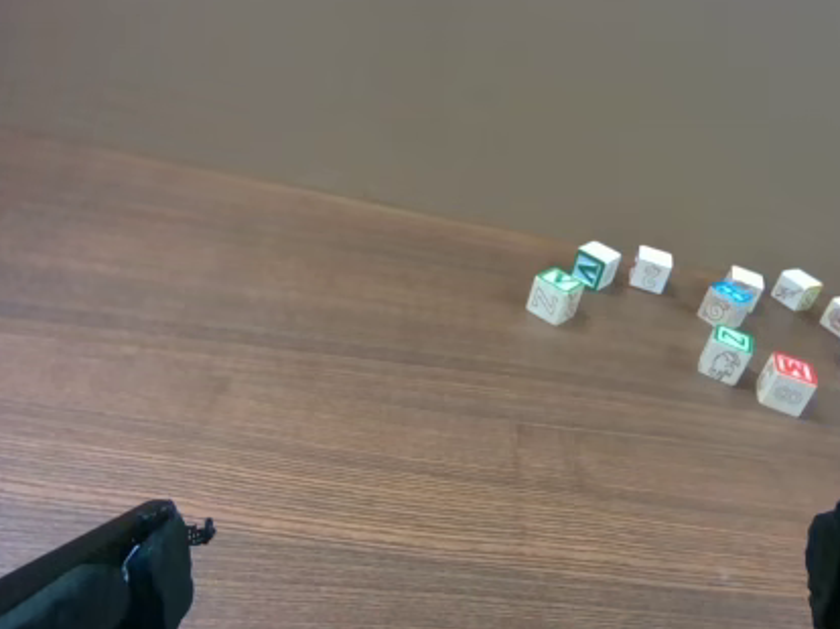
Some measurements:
To centre the pale wooden cube at <786, 380> in a zoomed-in view, which direction should the view window pan, right or left?
Options: right | left
right
Is the small wooden cube at <556, 289>'s pixel column index in the image higher than the pale wooden cube at <786, 380>'s?
Options: yes | no
no
If the small wooden cube at <556, 289> were pushed sideways toward the image's nearest edge, would it go right or left?
Options: left | right
right
